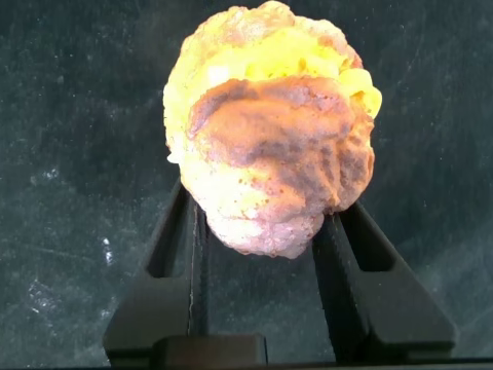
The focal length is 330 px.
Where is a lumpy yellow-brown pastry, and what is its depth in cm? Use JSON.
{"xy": [271, 96], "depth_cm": 7.4}
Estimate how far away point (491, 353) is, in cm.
23.9
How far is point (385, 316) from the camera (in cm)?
6.7
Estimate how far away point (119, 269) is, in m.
0.13
